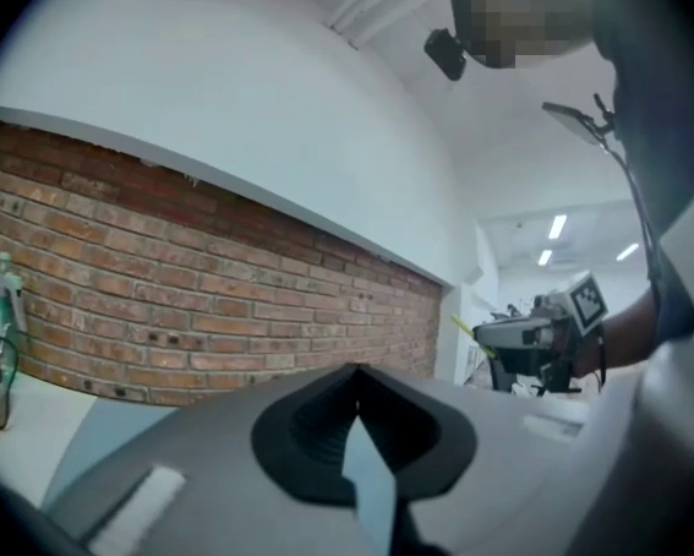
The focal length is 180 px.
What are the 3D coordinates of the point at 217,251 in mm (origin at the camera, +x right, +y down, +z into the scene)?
(-373, -75, 473)

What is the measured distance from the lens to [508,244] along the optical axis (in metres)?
2.65

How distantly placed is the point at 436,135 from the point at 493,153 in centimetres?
64.5

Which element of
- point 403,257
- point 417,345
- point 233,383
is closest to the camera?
point 233,383

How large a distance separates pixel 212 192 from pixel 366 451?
0.82 metres

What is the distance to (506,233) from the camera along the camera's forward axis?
2.35 meters

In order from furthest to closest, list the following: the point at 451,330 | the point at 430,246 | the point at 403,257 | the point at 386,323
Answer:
the point at 451,330 → the point at 430,246 → the point at 386,323 → the point at 403,257

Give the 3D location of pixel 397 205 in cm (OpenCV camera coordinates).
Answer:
(24.7, -36.5, 86.7)

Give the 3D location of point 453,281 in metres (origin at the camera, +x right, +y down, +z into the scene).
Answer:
(0.906, 0.026, 1.438)

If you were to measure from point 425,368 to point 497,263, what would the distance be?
11.937 feet

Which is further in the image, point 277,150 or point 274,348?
point 274,348

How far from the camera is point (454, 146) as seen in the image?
5.394ft

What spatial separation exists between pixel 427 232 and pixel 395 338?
27.44 inches

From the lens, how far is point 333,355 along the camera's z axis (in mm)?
734

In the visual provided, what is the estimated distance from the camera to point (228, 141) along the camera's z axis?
37.1 centimetres

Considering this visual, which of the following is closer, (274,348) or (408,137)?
(274,348)

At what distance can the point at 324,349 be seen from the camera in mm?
706

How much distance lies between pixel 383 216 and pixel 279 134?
517mm

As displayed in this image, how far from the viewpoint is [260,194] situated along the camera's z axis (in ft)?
1.55

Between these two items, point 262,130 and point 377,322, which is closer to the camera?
point 262,130

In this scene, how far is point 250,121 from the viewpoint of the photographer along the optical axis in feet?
1.32

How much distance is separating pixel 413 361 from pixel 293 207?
1.22 m

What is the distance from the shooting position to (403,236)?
2.923 ft
